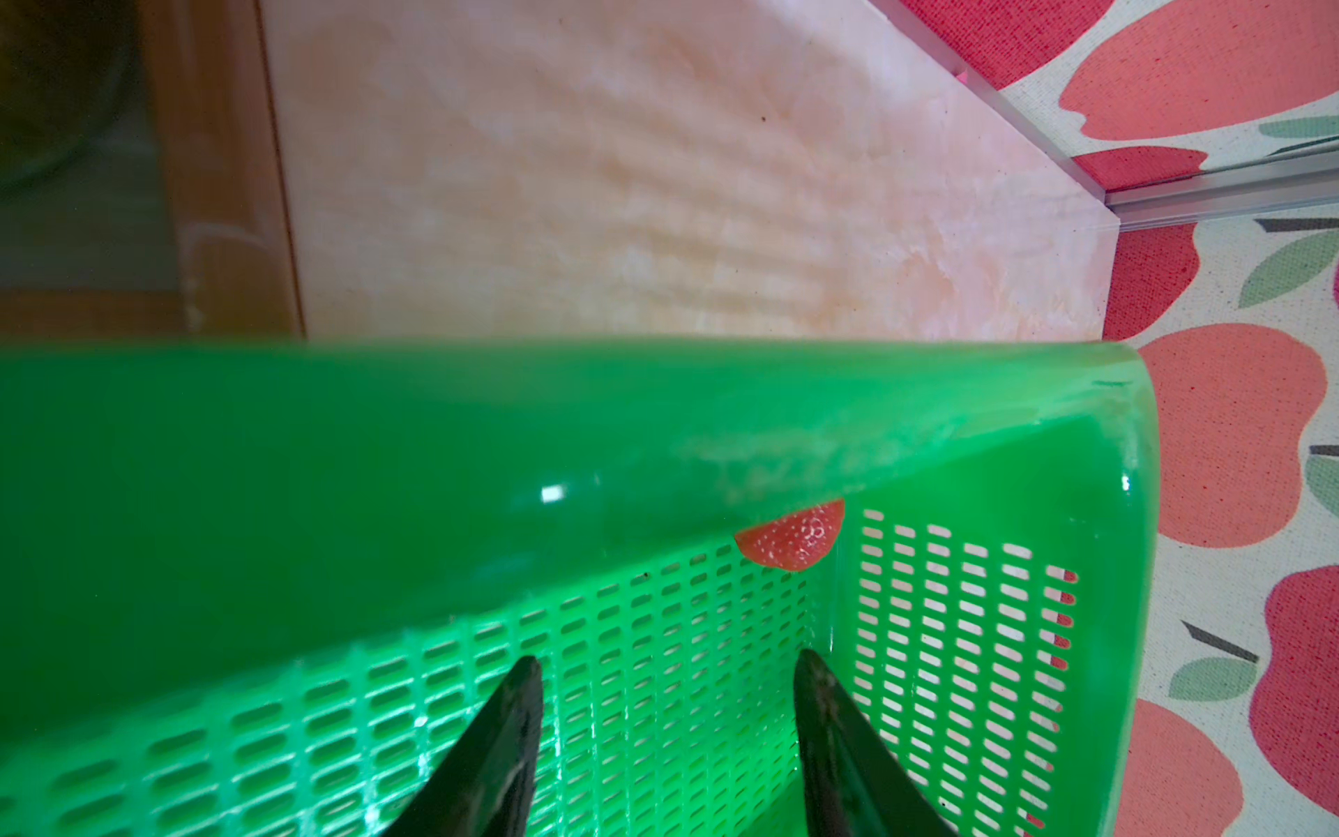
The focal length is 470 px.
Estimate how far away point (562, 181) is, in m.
0.12
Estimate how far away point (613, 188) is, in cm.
13.3
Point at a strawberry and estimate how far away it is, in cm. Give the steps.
Position in the image: (795, 541)
Opposite edges: (750, 559), (840, 527)
Size in the image = √((840 - 750)² + (559 - 527)²) = 96 px
Actual size ≈ 3.1 cm
Depth = focal length · actual size / size in the image = 470 · 3.1 / 96 = 15.2 cm
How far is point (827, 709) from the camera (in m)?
0.08
